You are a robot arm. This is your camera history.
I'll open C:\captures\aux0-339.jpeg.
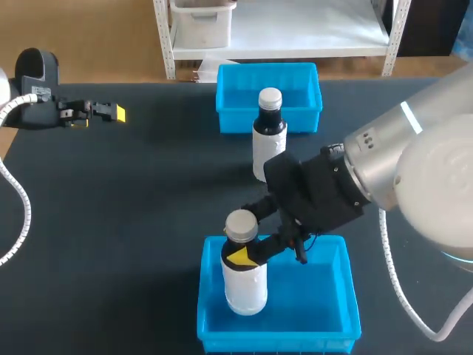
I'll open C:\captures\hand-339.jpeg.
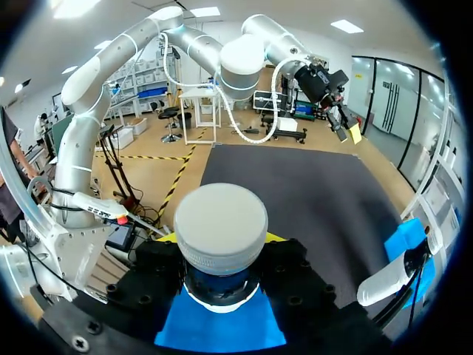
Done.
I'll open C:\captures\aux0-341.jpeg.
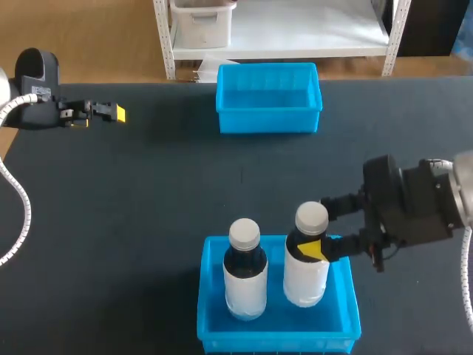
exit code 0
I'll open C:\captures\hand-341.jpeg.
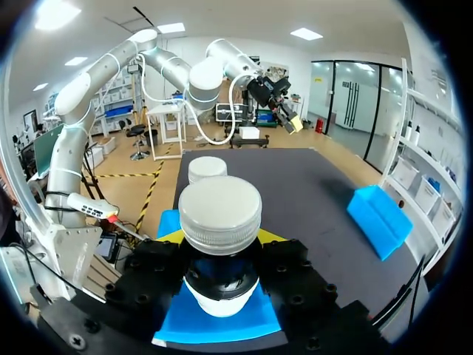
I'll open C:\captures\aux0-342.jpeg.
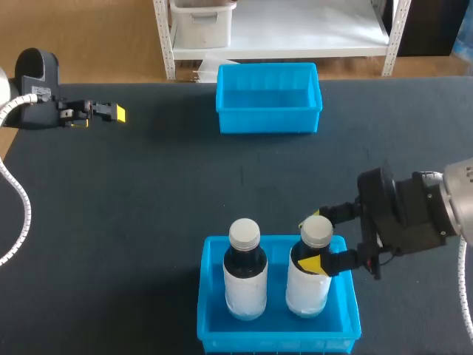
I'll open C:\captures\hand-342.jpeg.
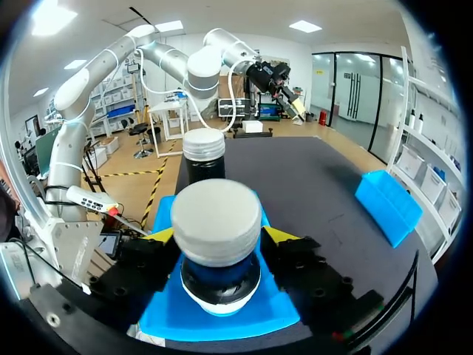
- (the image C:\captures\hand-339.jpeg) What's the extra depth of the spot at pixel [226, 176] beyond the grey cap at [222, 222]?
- 0.37 meters
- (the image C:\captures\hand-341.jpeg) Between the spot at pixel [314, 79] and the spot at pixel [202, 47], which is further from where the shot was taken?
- the spot at pixel [314, 79]
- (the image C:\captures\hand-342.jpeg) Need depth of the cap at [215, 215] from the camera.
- 0.07 meters
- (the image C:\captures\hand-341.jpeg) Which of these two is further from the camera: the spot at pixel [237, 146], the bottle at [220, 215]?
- the spot at pixel [237, 146]
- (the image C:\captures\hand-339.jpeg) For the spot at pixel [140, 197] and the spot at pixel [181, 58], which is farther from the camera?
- the spot at pixel [181, 58]
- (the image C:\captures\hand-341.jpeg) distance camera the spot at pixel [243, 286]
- 0.08 meters
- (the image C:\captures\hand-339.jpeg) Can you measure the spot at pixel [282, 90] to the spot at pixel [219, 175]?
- 2.30 meters
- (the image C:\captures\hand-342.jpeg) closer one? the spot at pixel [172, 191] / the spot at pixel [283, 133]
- the spot at pixel [172, 191]
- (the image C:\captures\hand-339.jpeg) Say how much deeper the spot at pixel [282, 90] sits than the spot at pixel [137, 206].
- 0.87 meters
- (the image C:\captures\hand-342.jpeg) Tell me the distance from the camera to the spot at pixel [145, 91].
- 3.26 meters
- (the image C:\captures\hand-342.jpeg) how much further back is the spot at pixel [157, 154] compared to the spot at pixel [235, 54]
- 1.86 meters
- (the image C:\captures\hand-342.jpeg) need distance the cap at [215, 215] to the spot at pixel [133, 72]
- 4.23 meters
